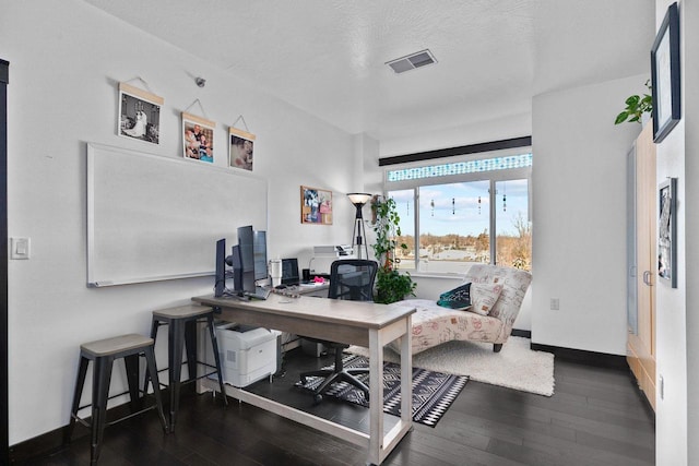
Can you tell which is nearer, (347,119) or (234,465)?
(234,465)

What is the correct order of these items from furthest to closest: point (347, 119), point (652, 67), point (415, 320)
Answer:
1. point (347, 119)
2. point (415, 320)
3. point (652, 67)

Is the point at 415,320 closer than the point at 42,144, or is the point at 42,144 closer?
the point at 42,144

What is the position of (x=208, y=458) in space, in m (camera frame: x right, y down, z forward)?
(-0.78, 1.24, 1.99)

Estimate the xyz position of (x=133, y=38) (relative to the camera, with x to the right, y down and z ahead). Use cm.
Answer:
(-151, -136, 254)

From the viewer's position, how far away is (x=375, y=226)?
17.5 feet

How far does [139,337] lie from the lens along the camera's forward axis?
2.32 m

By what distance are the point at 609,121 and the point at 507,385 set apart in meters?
2.62

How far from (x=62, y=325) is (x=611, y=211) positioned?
4.42 m

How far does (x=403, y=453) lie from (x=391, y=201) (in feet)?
12.0

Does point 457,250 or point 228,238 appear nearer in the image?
point 228,238

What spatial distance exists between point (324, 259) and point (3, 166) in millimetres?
3042

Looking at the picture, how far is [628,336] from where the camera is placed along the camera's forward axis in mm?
3264

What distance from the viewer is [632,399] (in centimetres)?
266

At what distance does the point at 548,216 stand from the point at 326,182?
8.30 feet

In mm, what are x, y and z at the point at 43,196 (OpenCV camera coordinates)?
(-1764, -208, 2086)

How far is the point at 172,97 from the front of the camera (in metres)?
2.79

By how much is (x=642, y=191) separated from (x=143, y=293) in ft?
12.2

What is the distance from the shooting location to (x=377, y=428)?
76.3 inches

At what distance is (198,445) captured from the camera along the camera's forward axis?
2.12m

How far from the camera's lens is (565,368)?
3.32 metres

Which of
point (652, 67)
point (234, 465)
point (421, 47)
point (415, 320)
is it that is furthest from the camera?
point (415, 320)

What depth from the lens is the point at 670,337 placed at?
4.70 ft
